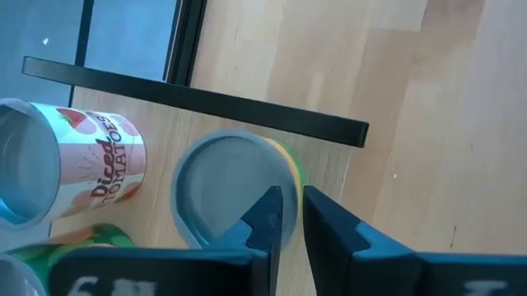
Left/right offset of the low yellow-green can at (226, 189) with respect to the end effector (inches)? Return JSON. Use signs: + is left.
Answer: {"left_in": 1.2}
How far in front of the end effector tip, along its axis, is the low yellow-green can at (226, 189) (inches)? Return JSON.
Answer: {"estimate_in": 0.8}
